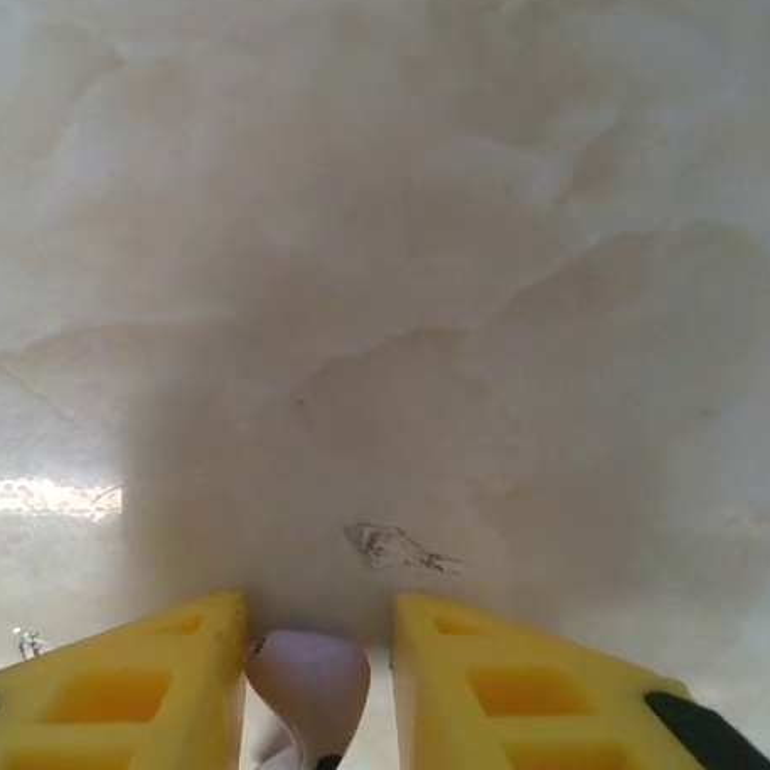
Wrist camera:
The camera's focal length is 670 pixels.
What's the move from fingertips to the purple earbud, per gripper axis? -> 2 millimeters to the left, then 1 millimeter down, then 10 millimeters back
